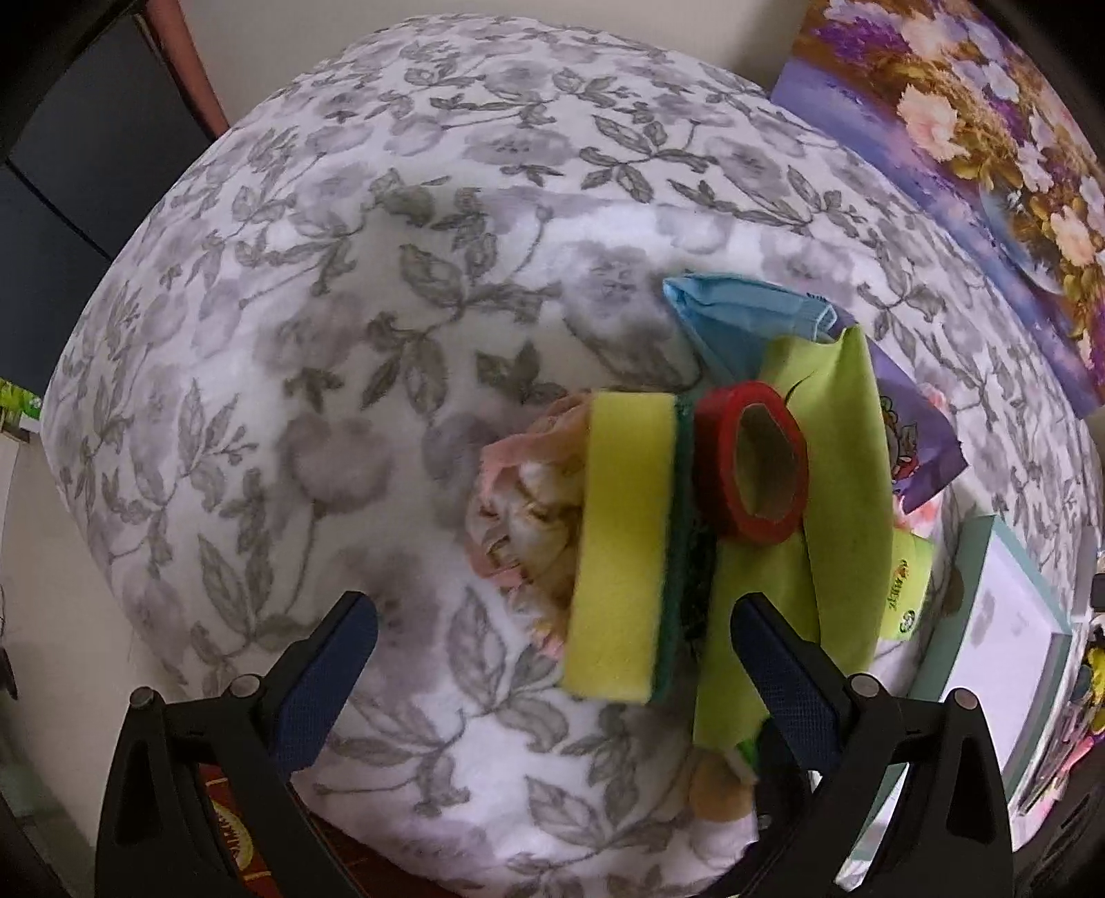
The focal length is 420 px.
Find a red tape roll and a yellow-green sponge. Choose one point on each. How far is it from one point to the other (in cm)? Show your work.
Red tape roll: at (750, 444), depth: about 15.3 cm
Yellow-green sponge: at (630, 444), depth: about 11.5 cm
Difference across the image: about 5.6 cm
Depth difference = 15.3 - 11.5 = 3.8 cm
Total distance = sqrt(difference across the image^2 + depth difference^2) = sqrt(5.6^2 + 3.8^2) = 6.8 cm
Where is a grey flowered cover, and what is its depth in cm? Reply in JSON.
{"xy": [439, 235], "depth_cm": 20.7}
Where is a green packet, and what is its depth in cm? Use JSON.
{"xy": [899, 625], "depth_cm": 12.9}
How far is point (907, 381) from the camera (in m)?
0.12
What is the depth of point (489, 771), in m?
0.16
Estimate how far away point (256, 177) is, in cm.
22.2
